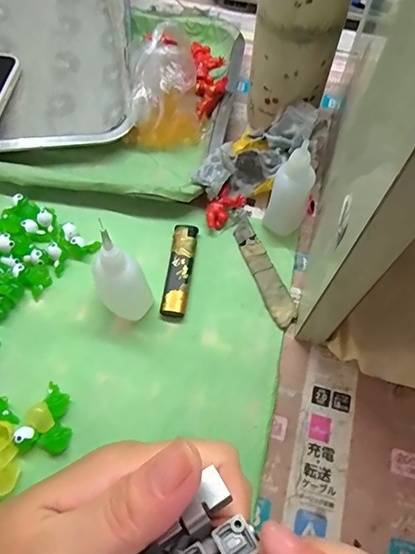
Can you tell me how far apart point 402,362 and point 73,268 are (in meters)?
0.262

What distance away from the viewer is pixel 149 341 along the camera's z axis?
326mm

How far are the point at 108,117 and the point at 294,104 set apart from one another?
0.178 meters

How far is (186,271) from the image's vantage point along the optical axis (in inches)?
13.34

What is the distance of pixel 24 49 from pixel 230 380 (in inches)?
16.10

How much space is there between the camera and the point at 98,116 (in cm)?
42.1

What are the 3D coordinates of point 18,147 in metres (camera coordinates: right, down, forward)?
(-0.171, -0.117, 0.386)

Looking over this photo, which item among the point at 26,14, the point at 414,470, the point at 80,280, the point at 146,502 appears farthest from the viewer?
the point at 26,14

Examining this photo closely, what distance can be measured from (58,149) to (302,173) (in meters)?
0.224

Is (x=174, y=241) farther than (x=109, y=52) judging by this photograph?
No

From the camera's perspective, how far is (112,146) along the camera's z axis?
406 mm

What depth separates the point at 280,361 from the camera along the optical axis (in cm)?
31.9

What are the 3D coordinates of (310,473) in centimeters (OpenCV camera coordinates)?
(6.9, 13.1, 28.8)

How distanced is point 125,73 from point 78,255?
19.5cm

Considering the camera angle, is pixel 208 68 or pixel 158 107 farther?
pixel 208 68

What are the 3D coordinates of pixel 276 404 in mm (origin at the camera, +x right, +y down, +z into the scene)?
(49, 90, 306)

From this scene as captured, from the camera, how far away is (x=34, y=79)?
43.4cm

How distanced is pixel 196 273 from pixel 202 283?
0.010m

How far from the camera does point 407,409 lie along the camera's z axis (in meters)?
0.309

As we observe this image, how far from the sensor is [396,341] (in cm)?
31.6

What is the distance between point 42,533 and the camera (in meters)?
0.132

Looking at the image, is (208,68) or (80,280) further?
(208,68)

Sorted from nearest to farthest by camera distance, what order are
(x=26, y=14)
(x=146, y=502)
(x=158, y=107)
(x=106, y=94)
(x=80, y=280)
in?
(x=146, y=502), (x=80, y=280), (x=158, y=107), (x=106, y=94), (x=26, y=14)
